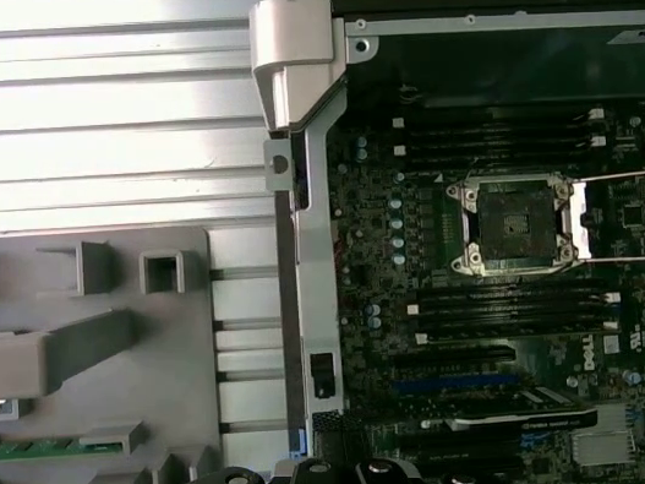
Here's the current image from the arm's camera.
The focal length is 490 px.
Distance between the green memory stick at [29, 449] and the surface at [1, 310] please

10.5 centimeters

In this photo, does the surface at [245, 413] lie less than 80 centimeters from the point the shot was taken from?

yes

How far does the green memory stick at [29, 449] lie from the point of view of this shot?

34.5 centimeters

What distance separates the surface at [470, 297] from the camera?

36.5 centimeters

Kindly provide the distance between the surface at [470, 297] and the surface at [502, 469].

13.1 centimeters

Say the depth of the surface at [351, 227].

36.3 centimeters

